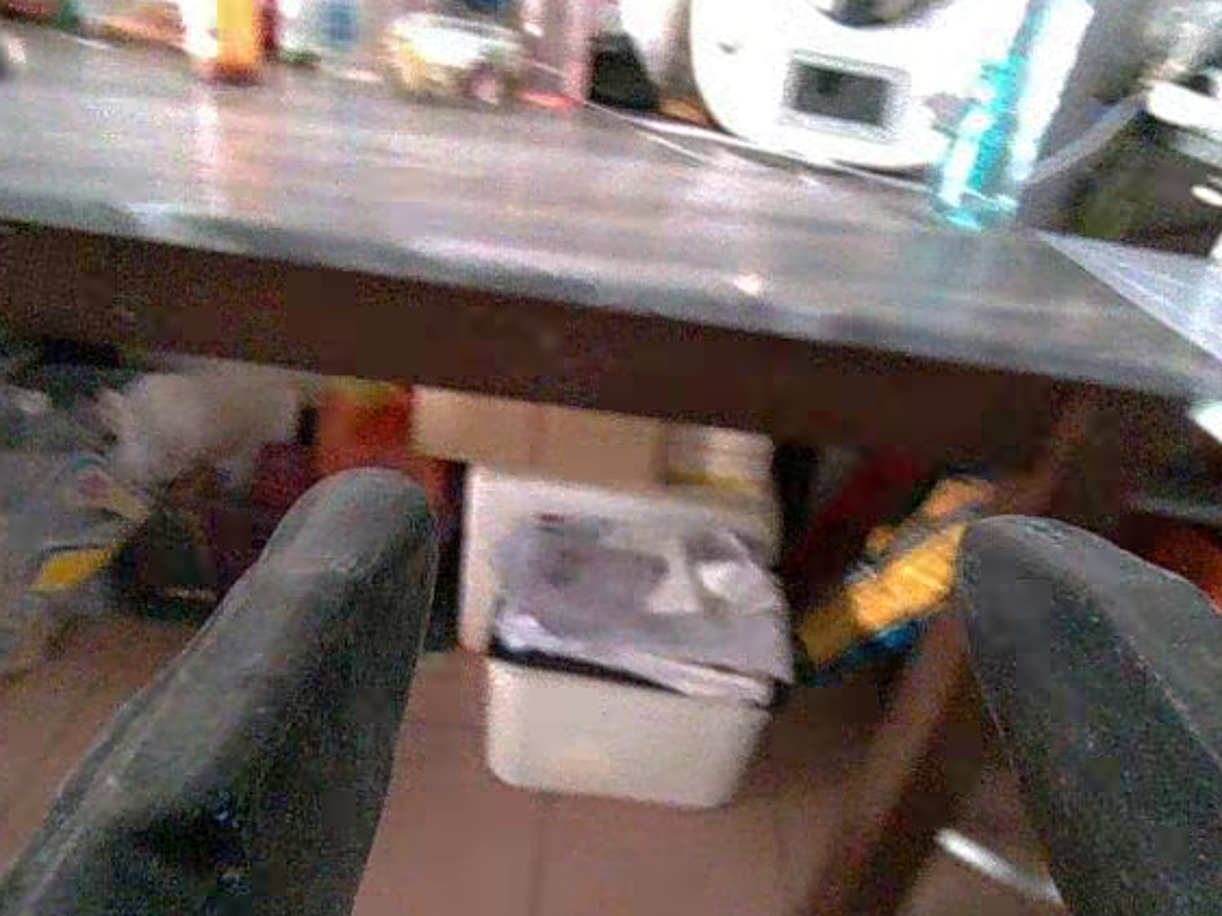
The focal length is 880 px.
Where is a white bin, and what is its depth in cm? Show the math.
Location: (574, 734)
Opposite edges: (489, 719), (745, 766)
Apparent span = √((745 − 489)² + (766 − 719)²) = 260 px
Real span ≈ 29.0 cm
Depth = focal length × real span / apparent span = 880 × 29.0 / 260 = 98.2 cm
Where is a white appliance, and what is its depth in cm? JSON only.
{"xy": [823, 68], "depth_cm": 80.6}
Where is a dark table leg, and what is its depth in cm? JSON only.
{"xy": [1108, 441], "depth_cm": 53.5}
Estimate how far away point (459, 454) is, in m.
1.040
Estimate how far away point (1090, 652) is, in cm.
7.6
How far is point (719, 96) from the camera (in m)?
0.799
